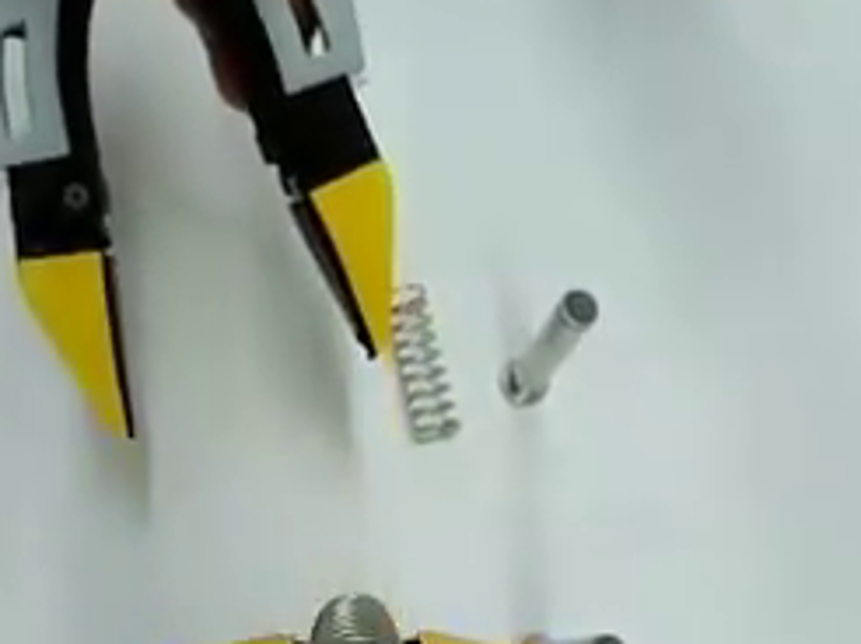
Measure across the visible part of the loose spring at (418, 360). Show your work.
Actual size: about 5.7 cm
Endpoints: (402, 286), (437, 443)
Apparent size = sqrt((437 - 402)^2 + (443 - 286)^2) = 161 px
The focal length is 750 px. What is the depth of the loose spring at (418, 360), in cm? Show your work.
Distance from the camera = focal length * actual size / apparent size = 750 * 5.7 / 161 = 26.6 cm
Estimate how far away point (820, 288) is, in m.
0.28
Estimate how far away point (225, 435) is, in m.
0.24
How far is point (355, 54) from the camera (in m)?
0.17
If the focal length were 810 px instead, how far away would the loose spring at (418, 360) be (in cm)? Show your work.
Distance from the camera = focal length * actual size / apparent size = 810 * 5.7 / 161 = 28.7 cm
